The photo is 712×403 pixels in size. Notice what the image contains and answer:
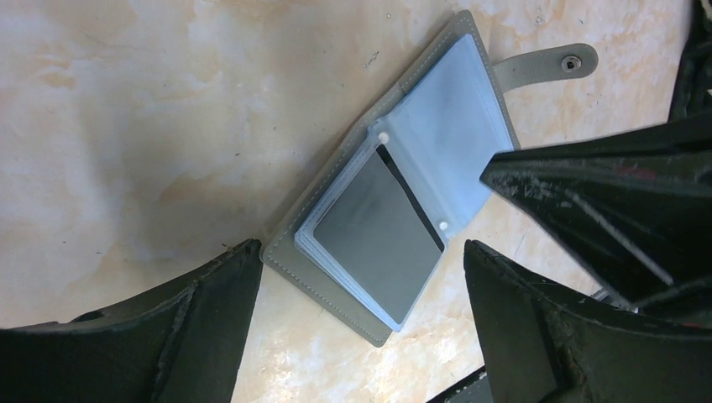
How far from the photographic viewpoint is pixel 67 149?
0.358 ft

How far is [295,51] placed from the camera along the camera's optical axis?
0.473ft

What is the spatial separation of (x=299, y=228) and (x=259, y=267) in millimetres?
22

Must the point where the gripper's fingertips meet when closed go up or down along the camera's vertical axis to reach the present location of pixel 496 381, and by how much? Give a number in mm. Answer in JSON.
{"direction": "down", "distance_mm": 37}

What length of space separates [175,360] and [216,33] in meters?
0.105

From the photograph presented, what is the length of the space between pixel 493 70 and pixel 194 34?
161mm

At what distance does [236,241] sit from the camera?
148 millimetres

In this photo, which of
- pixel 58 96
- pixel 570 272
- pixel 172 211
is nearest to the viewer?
pixel 58 96

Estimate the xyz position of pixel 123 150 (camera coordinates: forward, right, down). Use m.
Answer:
(0.118, -0.078, -0.017)

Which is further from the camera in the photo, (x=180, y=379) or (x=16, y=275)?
(x=16, y=275)

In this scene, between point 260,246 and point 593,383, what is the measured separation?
12.0 centimetres

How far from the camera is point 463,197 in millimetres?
211

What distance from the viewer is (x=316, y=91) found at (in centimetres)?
15.4

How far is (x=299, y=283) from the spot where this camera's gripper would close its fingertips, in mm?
33

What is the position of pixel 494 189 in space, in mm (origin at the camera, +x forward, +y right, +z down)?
(163, 60, -6)

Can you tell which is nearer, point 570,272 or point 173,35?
point 173,35

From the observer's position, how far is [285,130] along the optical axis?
0.150 metres

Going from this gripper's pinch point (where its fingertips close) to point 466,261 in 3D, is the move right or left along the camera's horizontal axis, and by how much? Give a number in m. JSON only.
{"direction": "right", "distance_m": 0.042}

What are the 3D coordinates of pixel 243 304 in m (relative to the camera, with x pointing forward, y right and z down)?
(0.126, -0.041, 0.036)

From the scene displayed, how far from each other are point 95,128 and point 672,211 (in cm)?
19.1

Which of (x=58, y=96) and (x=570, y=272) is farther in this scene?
(x=570, y=272)

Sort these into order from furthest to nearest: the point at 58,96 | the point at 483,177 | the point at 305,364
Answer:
the point at 305,364 → the point at 483,177 → the point at 58,96

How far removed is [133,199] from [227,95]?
0.160ft

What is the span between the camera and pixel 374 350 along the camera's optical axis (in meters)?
0.215

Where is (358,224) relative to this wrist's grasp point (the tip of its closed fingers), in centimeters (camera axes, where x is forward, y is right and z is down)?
(1.5, -0.2, -0.9)

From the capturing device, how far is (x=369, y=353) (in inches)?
8.38

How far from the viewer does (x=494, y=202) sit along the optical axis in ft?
0.836
